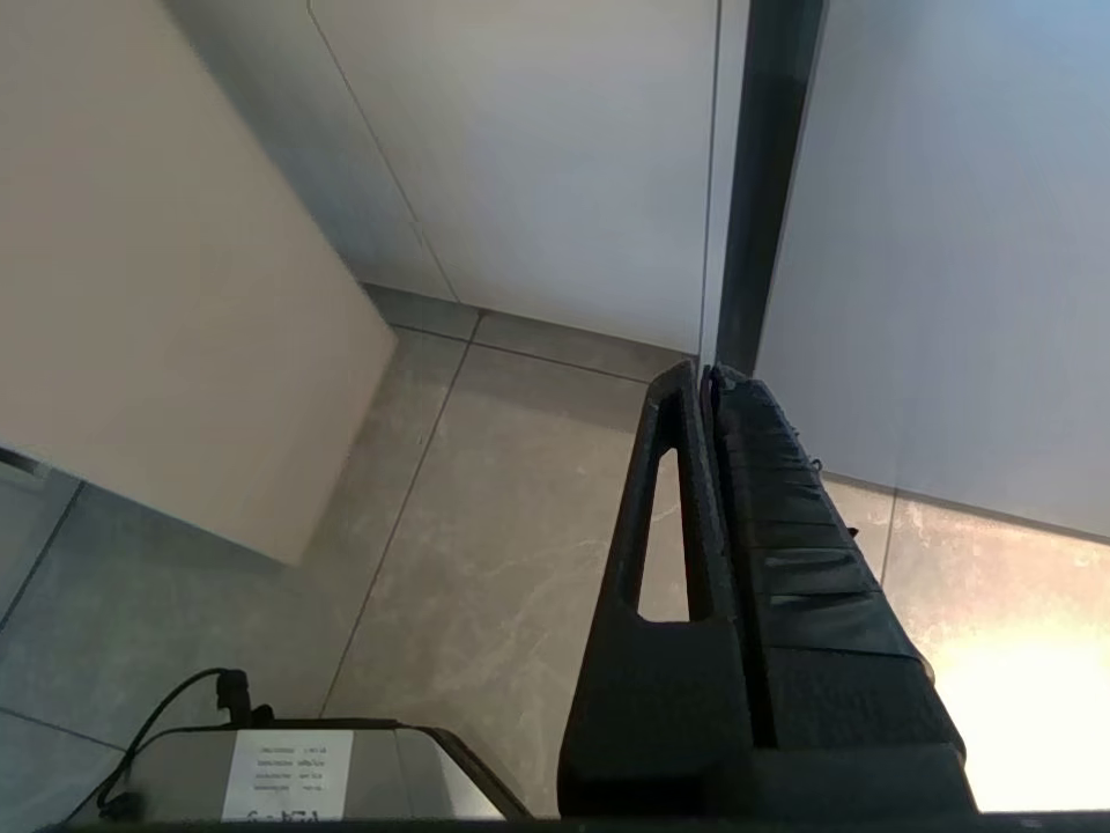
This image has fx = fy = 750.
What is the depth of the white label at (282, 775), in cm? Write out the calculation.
Real span ≈ 9.5 cm
Edges: (229, 775), (347, 775)
Span in the image = 347 − 229 = 118 px
Depth = focal length × real span / span in the image = 750 × 9.5 / 118 = 60.4 cm
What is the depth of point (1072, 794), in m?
0.821
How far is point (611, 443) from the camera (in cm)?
94.4
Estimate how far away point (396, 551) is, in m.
0.910
